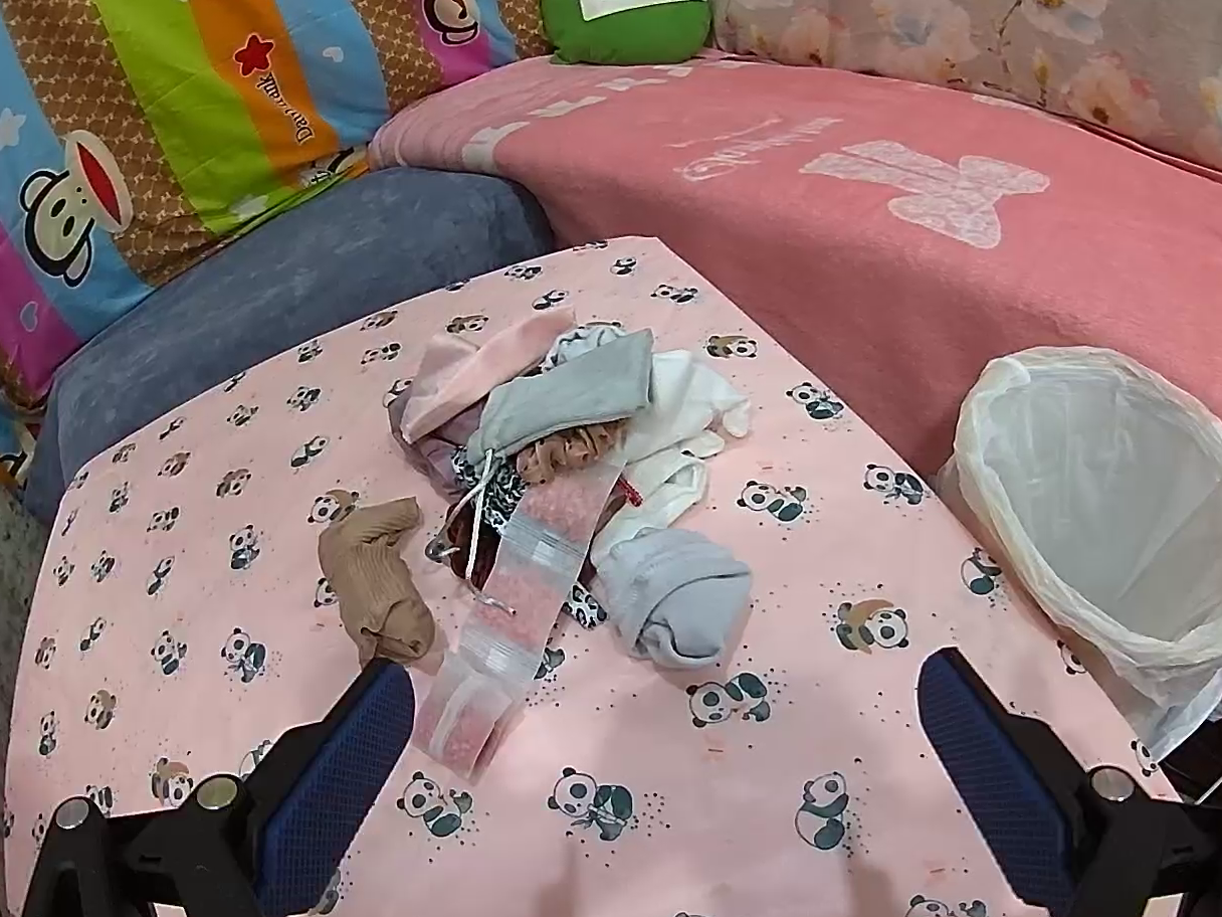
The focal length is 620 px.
if the fingers only open to 120 millimetres, is the rolled grey sock at 684,596 too wide for them? Yes or no?
Answer:
No
How far should the rolled grey sock at 684,596 move left/right, up/down and forward/back, in the camera's frame, to reach where the green cushion at 629,8 is?
Answer:
Left: 84 millimetres, up: 998 millimetres, forward: 733 millimetres
